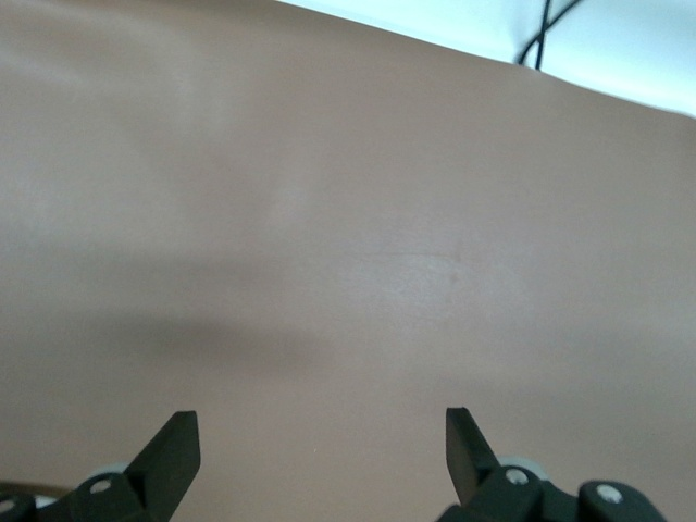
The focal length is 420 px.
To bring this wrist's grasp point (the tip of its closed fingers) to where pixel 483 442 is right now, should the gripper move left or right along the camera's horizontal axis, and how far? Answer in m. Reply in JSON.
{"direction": "right", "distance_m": 0.050}

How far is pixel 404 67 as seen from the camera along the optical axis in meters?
0.420

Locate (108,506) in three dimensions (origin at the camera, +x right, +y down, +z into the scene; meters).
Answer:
(-0.056, 0.056, 0.096)

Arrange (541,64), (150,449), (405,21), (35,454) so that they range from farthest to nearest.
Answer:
(541,64) > (405,21) > (35,454) > (150,449)

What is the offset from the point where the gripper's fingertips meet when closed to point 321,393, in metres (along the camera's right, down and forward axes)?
(-0.017, 0.066, 0.242)

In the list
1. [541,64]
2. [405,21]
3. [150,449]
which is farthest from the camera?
[541,64]

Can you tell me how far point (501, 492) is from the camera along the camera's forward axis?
99 mm

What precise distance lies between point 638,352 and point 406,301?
10.60 inches

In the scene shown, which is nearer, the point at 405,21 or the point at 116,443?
the point at 116,443

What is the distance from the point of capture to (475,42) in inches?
17.37

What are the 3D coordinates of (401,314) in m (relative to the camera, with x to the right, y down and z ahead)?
(0.051, 0.052, 0.417)

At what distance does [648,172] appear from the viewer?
458 millimetres

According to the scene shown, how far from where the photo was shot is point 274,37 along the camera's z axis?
0.402 metres

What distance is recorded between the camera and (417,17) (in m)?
0.428

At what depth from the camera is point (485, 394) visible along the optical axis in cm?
42.9

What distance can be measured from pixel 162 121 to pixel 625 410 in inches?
22.02

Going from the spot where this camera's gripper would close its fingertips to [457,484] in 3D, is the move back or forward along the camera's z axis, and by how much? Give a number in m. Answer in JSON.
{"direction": "back", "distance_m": 0.030}

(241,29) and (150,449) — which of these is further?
(241,29)

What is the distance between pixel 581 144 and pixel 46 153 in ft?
1.718

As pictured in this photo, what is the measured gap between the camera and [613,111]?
0.452m

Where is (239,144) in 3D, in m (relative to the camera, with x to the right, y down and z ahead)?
(-0.105, -0.112, 0.396)

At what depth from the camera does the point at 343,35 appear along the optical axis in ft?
1.350

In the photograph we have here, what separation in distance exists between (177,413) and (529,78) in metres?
0.455

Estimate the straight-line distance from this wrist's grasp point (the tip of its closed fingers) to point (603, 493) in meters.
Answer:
0.097

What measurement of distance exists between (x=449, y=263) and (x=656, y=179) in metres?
0.257

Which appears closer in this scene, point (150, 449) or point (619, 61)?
point (150, 449)

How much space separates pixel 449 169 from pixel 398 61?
11.9cm
